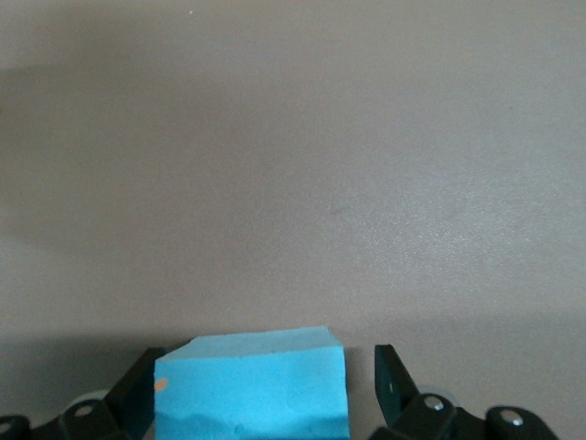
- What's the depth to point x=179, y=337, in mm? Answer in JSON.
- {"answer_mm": 169}
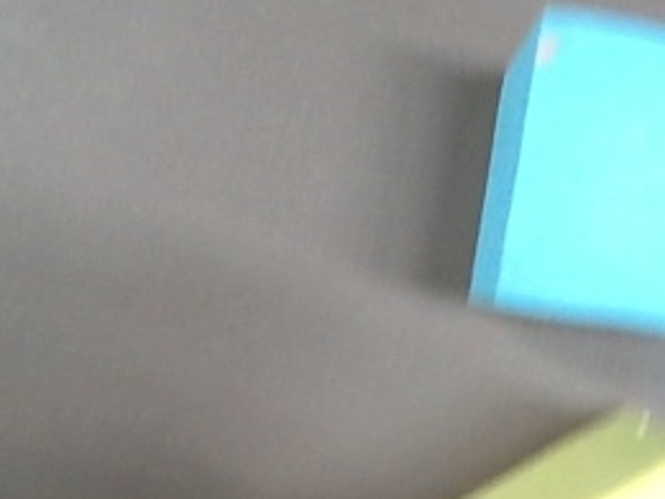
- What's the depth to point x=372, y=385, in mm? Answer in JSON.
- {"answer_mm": 253}
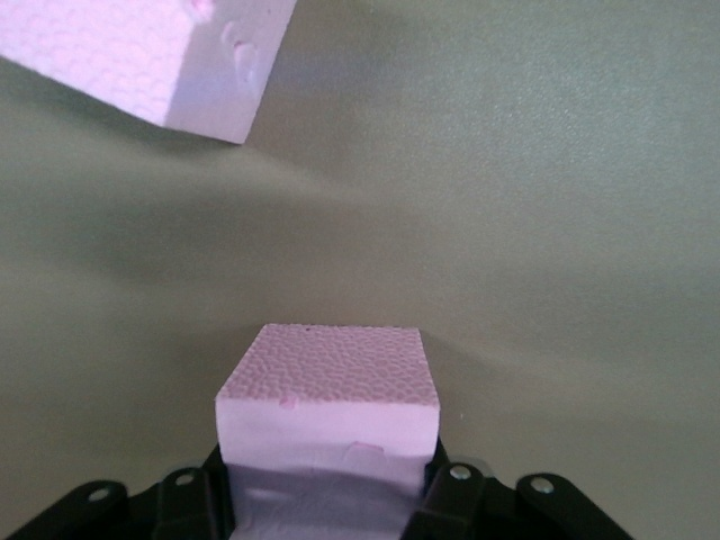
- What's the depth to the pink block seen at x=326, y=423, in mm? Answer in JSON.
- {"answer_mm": 114}
